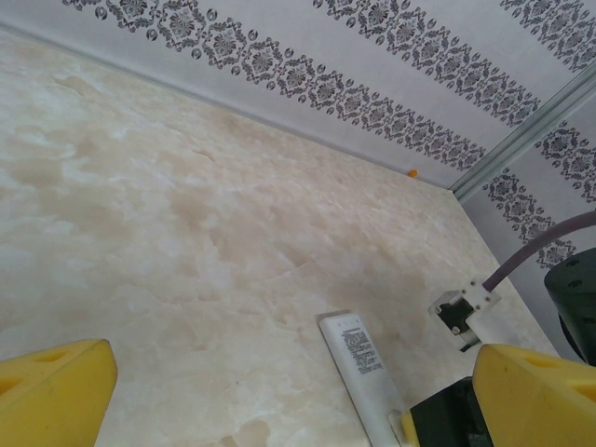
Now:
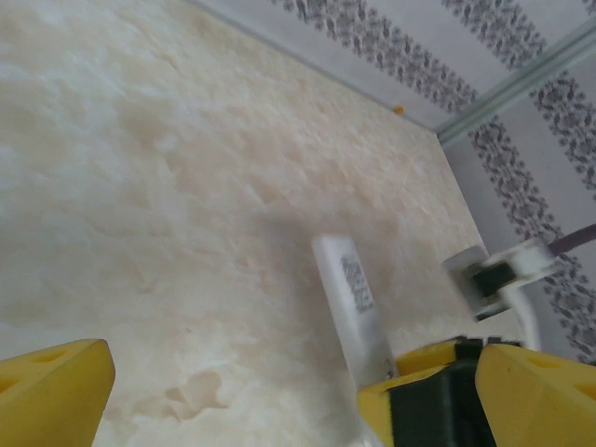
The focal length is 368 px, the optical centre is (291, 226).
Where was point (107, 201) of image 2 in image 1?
[164, 273]
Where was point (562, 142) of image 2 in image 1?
[575, 186]
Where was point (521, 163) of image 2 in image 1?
[539, 209]
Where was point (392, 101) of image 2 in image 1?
[405, 166]
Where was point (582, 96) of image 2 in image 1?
[585, 142]
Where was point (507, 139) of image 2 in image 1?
[522, 188]
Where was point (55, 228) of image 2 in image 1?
[125, 298]
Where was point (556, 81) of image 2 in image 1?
[557, 131]
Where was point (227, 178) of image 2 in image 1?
[262, 247]
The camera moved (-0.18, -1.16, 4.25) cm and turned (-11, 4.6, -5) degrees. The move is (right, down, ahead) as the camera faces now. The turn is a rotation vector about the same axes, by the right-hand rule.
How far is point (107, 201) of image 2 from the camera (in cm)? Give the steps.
Same point in image 1: (164, 273)
Lens distortion: small
With the camera's turn undone = (164, 273) rotated by (11, -4.6, 5) degrees = (130, 190)
Parallax in x = 130 - 107 = 23 px
Pixels from centre = 130 - 291 = -161 px
Depth = (focal length × move right - pixels from centre × move ahead) / parallax = (368 × (-0.18) - (-161) × 4.25) / 23 = (-66.24 - (-684.25)) / 23 = 618.01 / 23 = 26.9 cm
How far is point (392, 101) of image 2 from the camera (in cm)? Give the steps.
Same point in image 1: (405, 166)
Lens distortion: small
With the camera's turn undone = (405, 166) rotated by (11, -4.6, 5) degrees = (386, 102)
Parallax in x = 386 - 392 = -6 px, too small to triangulate
Depth ≈ 72.7 cm
